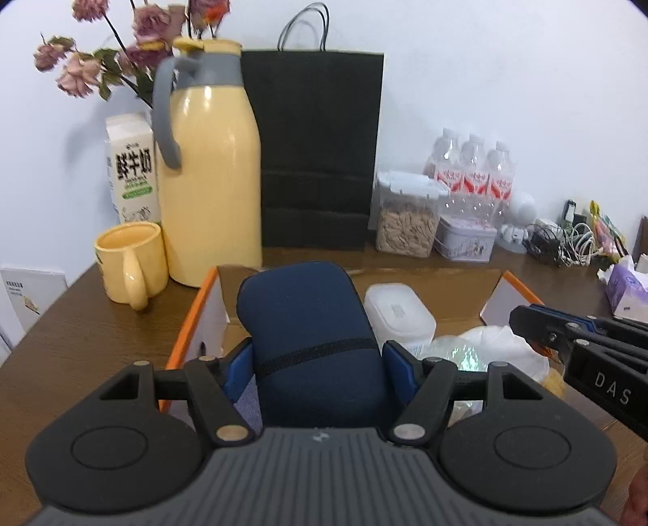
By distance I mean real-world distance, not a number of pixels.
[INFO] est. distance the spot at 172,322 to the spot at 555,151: 85.2 cm
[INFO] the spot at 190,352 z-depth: 19.4 cm
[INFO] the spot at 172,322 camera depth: 31.3 cm
